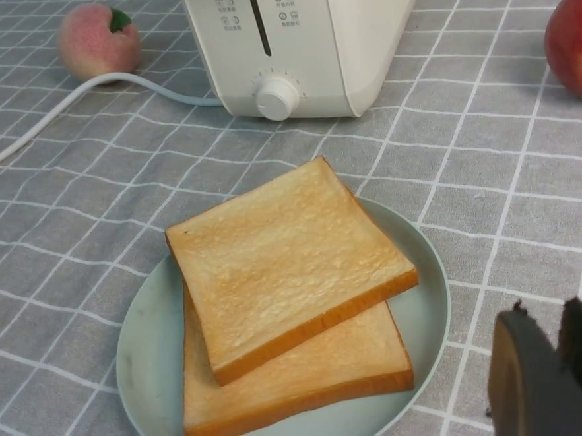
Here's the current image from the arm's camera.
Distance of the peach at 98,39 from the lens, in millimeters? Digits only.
576
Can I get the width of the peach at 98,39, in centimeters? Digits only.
7.7
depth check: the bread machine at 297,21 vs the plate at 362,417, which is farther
bread machine
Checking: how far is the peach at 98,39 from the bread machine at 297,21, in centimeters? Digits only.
26.2
